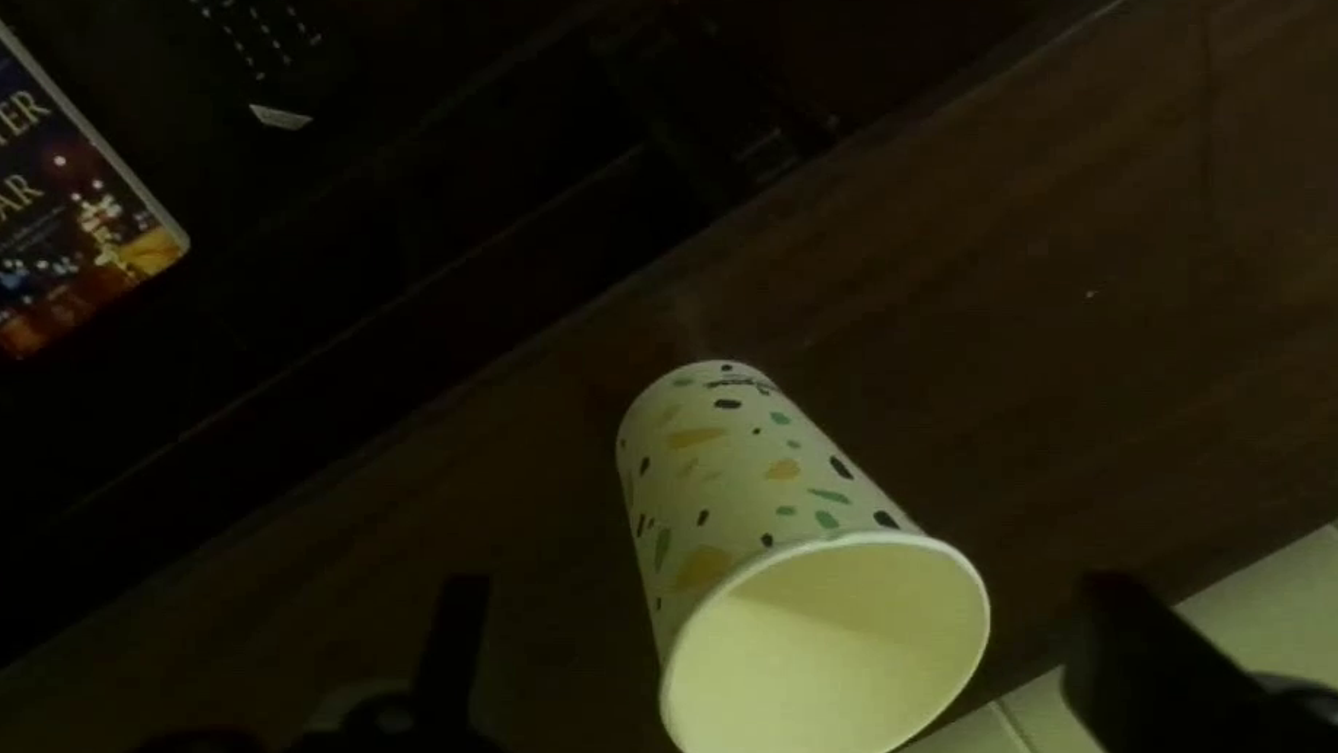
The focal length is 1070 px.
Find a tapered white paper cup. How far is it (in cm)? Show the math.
Pixel: (818, 608)
Edges: (619, 469), (913, 735)
Span in the image = √((913 − 619)² + (735 − 469)²) = 396 px
Actual span ≈ 11.4 cm
Distance = focal length × actual span ÷ span in the image = 1070 × 11.4 ÷ 396 = 30.8 cm
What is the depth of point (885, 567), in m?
0.29
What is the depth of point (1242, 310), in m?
0.38
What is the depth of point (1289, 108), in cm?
33.5
